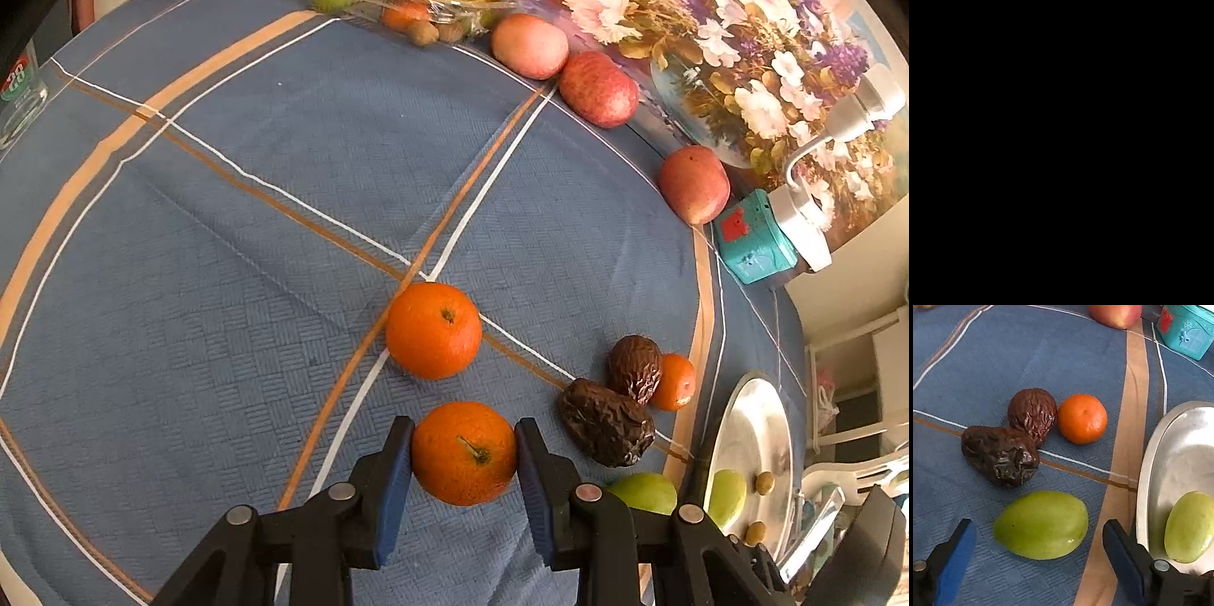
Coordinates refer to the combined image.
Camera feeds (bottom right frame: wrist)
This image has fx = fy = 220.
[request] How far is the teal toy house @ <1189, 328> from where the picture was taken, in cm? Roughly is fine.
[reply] 23
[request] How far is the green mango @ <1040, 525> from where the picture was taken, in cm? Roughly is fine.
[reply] 10
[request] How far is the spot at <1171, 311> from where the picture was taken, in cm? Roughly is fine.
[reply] 23
